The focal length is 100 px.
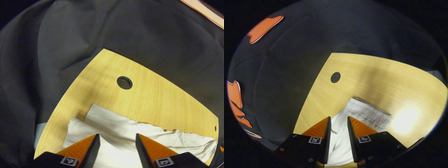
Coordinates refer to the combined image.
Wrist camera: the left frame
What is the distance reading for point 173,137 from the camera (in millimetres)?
238

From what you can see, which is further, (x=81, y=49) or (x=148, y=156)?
(x=81, y=49)

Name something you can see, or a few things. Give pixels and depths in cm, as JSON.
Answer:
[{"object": "light wooden counter", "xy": [155, 102], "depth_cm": 32.2}]

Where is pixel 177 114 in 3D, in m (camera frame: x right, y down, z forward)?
(0.274, 0.141, 0.314)

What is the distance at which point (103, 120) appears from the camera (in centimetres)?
23.1

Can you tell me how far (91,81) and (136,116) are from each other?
7.45 inches

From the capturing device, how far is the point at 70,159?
0.06m

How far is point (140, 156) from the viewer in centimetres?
7.9

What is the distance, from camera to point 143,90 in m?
0.34

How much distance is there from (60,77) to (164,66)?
1.455 ft

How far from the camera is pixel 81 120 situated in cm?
22.2

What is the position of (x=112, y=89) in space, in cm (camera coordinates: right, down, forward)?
(0.3, 1.9, 30.9)

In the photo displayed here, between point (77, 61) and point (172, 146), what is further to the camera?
point (77, 61)

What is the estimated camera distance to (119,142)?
196 mm

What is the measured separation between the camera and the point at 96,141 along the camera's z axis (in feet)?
0.37

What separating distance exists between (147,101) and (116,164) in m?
0.25

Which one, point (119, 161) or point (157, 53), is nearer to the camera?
point (119, 161)

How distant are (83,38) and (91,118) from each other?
0.30 metres
